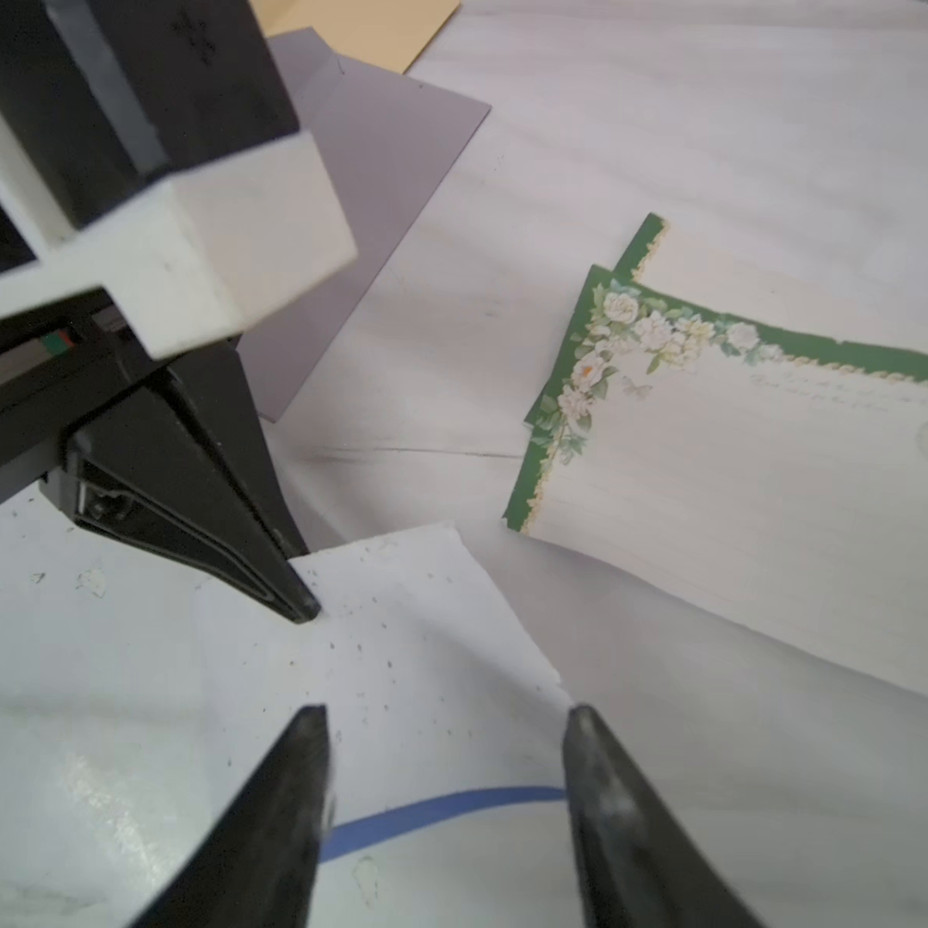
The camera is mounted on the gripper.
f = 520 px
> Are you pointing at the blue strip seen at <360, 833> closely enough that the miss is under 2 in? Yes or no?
no
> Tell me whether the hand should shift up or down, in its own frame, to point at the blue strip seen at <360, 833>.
Down.
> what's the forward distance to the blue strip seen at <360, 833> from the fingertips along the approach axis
Approximately 30 mm.
